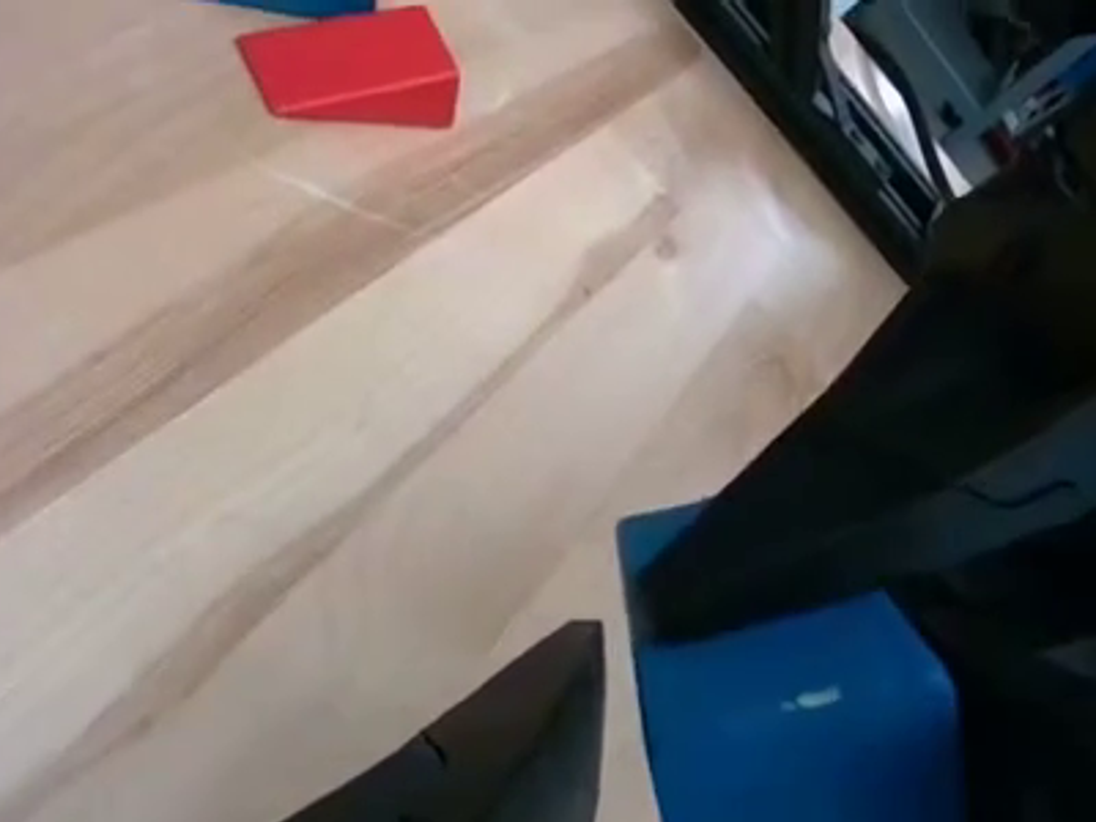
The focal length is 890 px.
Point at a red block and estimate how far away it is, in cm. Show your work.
Position in the image: (363, 69)
Edges: (247, 68), (456, 68)
Size in pixels = 456 - 247 = 209 px
Physical size: about 6.2 cm
Depth = focal length * physical size / size in pixels = 890 * 6.2 / 209 = 26.4 cm
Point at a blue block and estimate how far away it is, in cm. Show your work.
Position in the image: (795, 708)
Edges: (644, 739), (947, 678)
Size in pixels = sqrt((947 - 644)^2 + (739 - 678)^2) = 309 px
Physical size: about 3.0 cm
Depth = focal length * physical size / size in pixels = 890 * 3.0 / 309 = 8.6 cm
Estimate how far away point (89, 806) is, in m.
0.168
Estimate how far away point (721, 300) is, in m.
0.373
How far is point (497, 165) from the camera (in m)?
0.315
